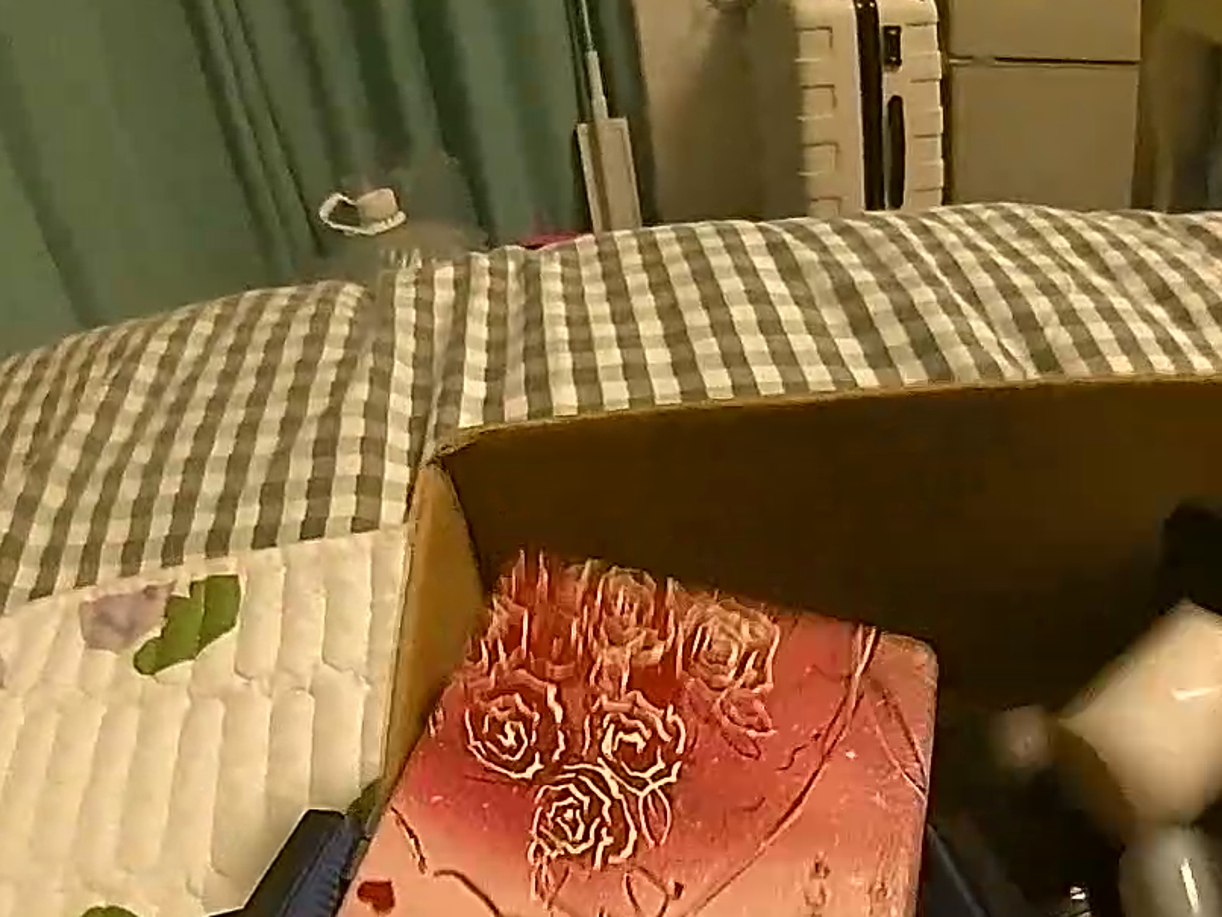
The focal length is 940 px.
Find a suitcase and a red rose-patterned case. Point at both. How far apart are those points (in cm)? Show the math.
Suitcase: at (851, 132), depth ≈ 145.9 cm
Red rose-patterned case: at (649, 837), depth ≈ 10.8 cm
Difference across the image ≈ 90.1 cm
Depth difference = 145.9 − 10.8 = 135.1 cm
Distance = √(difference across the image² + depth difference²) = √(90.1² + 135.1²) = 162.4 cm
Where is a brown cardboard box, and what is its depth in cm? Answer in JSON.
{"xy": [986, 523], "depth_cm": 19.2}
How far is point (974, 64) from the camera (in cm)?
138.7
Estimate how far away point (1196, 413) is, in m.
0.17
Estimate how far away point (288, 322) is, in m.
0.41
